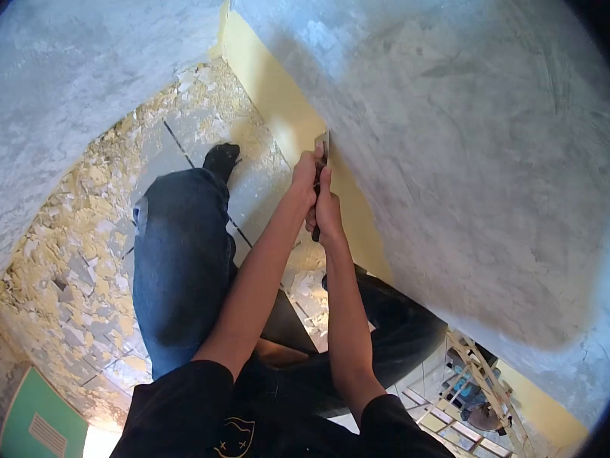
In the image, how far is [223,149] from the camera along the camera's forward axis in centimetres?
66.9

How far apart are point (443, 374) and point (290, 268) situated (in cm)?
204.6

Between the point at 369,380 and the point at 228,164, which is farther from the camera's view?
the point at 228,164

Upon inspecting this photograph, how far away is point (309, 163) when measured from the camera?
40.2 centimetres

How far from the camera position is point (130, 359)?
27.76 inches

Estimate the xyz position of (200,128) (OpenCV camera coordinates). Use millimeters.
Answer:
(-321, -318, 633)

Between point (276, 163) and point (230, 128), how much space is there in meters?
0.189

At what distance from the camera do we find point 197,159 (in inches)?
25.91

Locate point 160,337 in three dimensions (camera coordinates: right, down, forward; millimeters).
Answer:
(-173, 132, 222)

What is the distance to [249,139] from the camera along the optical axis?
69.7cm

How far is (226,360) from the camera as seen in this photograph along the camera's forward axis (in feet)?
0.817

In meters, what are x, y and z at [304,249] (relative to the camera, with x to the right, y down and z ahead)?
(-0.002, 0.075, 0.863)

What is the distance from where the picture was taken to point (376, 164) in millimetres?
344

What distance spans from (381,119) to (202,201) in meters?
0.243

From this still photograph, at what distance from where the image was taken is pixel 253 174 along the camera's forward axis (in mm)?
732

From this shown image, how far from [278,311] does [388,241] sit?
1.367 feet

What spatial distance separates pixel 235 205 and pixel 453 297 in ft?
2.166

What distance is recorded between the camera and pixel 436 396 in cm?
181.7

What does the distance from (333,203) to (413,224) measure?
14.7 cm
